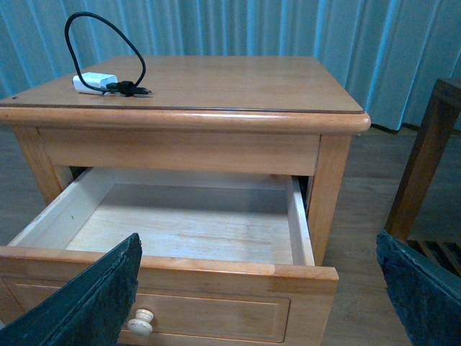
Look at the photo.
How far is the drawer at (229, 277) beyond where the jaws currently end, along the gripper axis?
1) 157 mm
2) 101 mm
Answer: 2)
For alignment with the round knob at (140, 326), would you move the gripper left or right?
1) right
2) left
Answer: 2)
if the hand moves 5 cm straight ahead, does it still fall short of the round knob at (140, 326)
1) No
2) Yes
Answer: 2)
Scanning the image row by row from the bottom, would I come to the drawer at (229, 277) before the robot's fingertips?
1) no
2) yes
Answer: 2)
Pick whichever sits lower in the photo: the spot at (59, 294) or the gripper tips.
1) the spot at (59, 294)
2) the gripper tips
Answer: 1)
